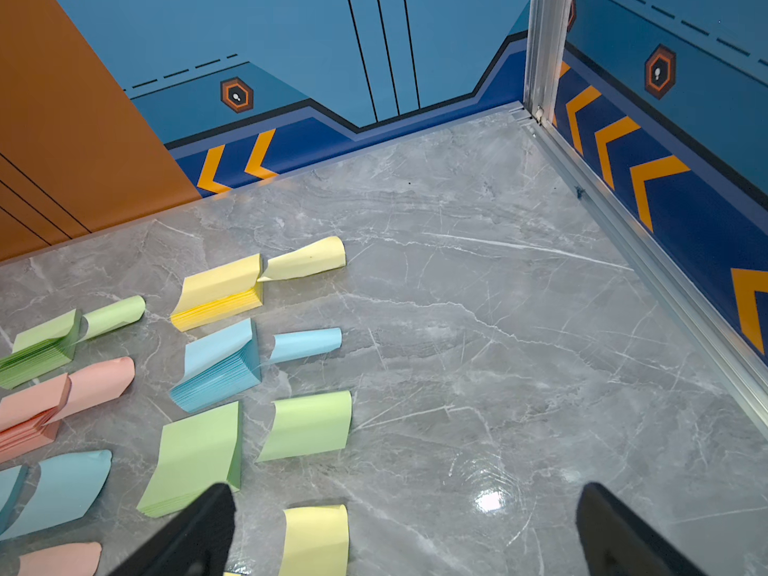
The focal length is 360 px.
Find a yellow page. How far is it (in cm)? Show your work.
Position in the image: (312, 556)
Edges: (283, 555), (347, 565)
Apparent size = sqrt((347 - 283)^2 + (565 - 555)^2) = 65 px
Real size ≈ 5.2 cm
Distance from the camera = focal length * real size / apparent size = 360 * 5.2 / 65 = 28.8 cm
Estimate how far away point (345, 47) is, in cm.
49.7
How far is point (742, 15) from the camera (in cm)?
28.2
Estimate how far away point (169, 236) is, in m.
0.536
